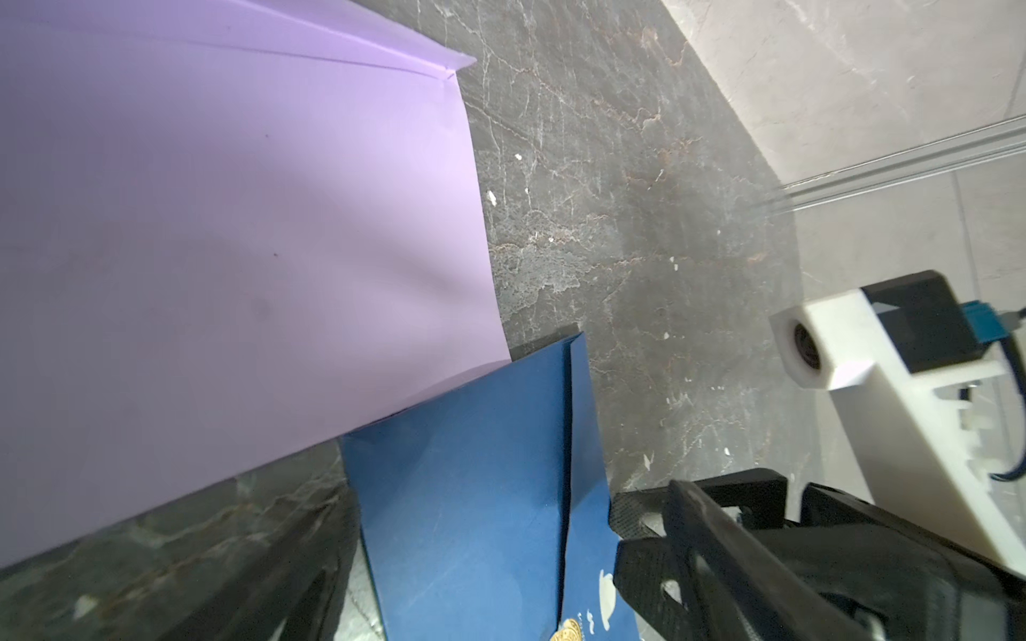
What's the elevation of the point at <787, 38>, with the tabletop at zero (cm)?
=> About 5.6 centimetres
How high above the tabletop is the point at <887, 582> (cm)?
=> About 9.6 centimetres
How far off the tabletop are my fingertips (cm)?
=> About 3.0 centimetres
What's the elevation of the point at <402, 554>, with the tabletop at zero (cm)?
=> About 0.0 centimetres
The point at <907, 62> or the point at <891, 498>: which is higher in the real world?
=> The point at <907, 62>
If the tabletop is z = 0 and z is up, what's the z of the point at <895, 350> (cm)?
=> About 10.3 centimetres
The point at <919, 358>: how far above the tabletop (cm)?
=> About 10.7 centimetres
